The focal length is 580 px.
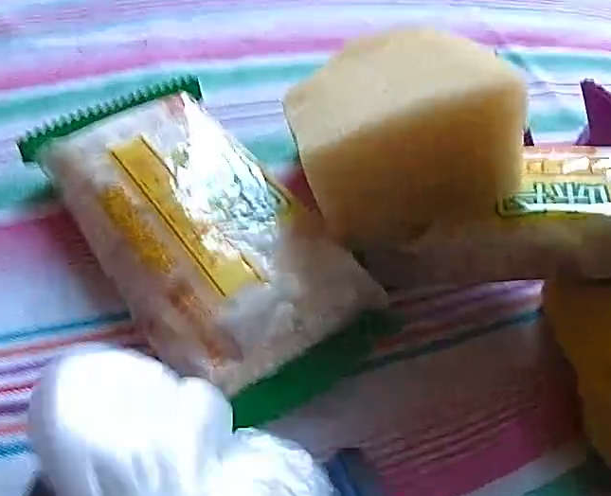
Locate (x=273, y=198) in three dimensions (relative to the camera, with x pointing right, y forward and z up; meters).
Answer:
(-0.008, 0.148, 0.013)

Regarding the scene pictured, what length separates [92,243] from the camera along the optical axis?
5.75 inches

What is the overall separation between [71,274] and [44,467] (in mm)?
75

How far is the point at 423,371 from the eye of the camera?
0.148 metres

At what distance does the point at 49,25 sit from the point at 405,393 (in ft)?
0.696

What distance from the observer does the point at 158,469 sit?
8.2 centimetres

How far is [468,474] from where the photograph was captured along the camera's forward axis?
131 mm

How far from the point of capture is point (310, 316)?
132 mm

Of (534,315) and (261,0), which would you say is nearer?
(534,315)

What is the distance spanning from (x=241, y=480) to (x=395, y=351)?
70 mm

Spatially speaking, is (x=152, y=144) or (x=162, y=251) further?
(x=152, y=144)

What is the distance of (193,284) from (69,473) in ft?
0.195

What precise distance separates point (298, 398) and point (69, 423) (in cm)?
6.2

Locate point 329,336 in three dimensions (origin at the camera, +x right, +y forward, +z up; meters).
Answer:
(0.006, 0.134, -0.020)

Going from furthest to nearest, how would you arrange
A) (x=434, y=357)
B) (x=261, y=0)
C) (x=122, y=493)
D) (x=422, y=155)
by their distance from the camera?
(x=261, y=0), (x=434, y=357), (x=422, y=155), (x=122, y=493)

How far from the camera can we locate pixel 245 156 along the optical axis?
6.25 inches

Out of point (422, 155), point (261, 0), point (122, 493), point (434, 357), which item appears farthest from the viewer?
point (261, 0)

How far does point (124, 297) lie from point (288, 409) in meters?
0.049

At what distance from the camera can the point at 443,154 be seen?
13.1 cm

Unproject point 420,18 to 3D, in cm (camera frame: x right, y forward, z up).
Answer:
(6.2, 28.2, 11.9)

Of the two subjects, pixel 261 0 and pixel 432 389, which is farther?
pixel 261 0

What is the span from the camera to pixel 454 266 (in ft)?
0.484

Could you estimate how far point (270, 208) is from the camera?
0.146 m
